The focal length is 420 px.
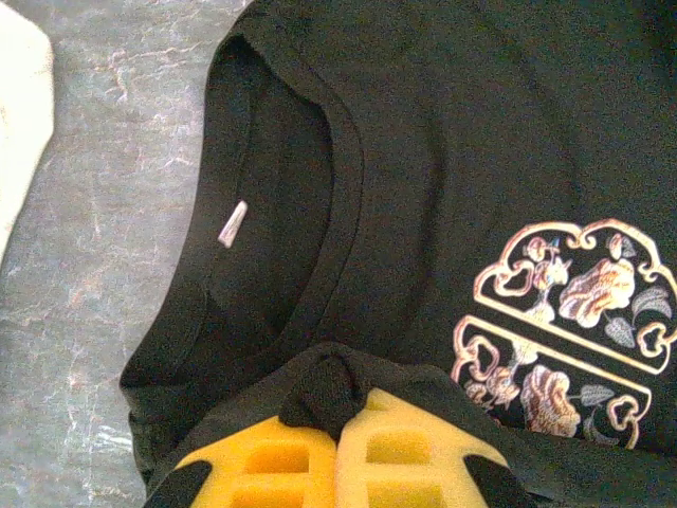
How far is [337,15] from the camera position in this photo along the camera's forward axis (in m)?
0.207

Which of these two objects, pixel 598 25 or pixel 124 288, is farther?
pixel 598 25

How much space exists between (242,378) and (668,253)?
25.2 centimetres

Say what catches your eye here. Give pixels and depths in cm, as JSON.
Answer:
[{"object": "collar", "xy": [318, 212], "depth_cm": 21.3}, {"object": "emblem", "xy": [571, 329], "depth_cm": 23.7}]

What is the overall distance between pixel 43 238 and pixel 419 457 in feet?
0.659

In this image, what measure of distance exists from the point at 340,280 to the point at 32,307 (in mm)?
149

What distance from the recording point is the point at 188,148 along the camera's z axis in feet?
0.662

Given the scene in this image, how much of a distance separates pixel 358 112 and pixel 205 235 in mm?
99

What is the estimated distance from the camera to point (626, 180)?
0.774 feet

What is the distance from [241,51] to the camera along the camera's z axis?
0.654ft

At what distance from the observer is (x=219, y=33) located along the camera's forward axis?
0.200 meters

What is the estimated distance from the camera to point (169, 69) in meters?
0.198

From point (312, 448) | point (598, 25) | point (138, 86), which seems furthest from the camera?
point (598, 25)

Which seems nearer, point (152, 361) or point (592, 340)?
point (152, 361)

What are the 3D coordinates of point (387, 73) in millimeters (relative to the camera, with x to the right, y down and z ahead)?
(28, -93, 213)

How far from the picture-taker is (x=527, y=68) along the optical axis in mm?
223

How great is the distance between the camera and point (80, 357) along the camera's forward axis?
20.1cm

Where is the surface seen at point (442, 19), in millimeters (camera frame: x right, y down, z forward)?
(57, -122, 215)
